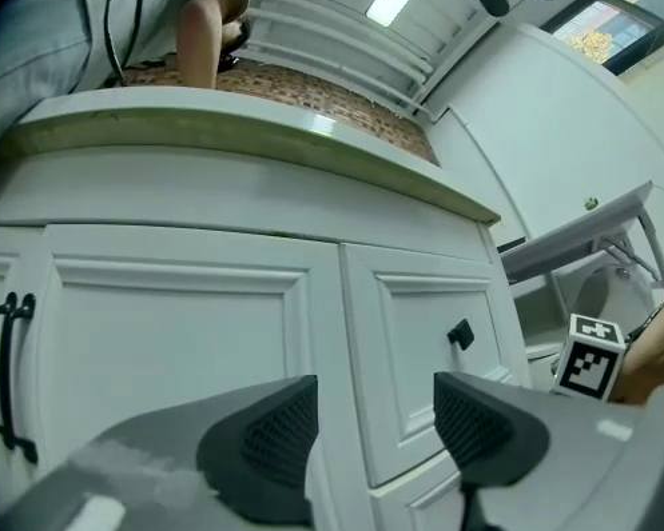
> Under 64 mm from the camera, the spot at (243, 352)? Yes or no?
no
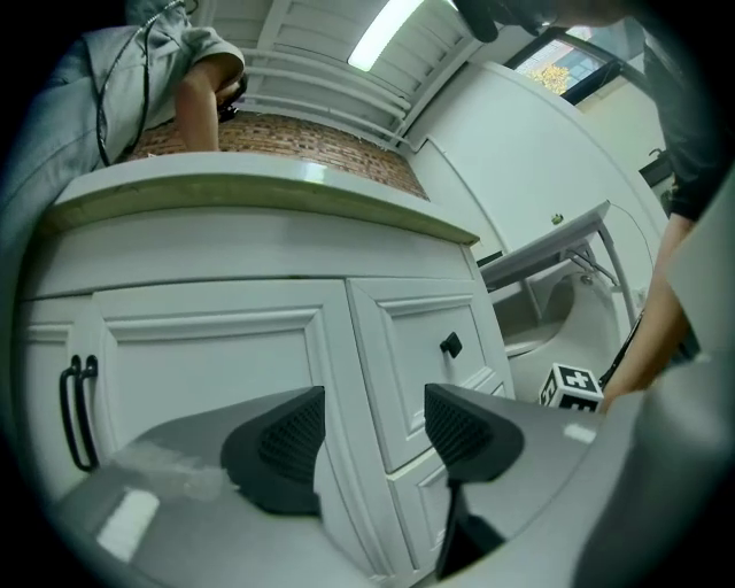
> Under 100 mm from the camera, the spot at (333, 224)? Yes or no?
no
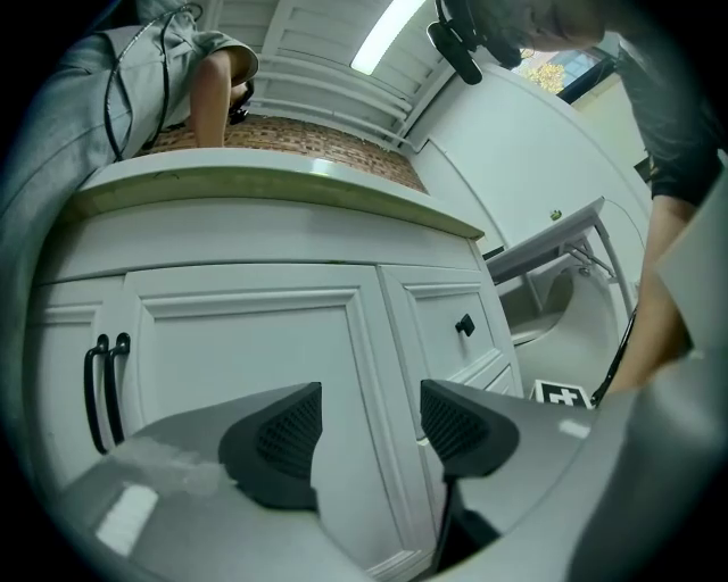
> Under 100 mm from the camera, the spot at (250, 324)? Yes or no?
no
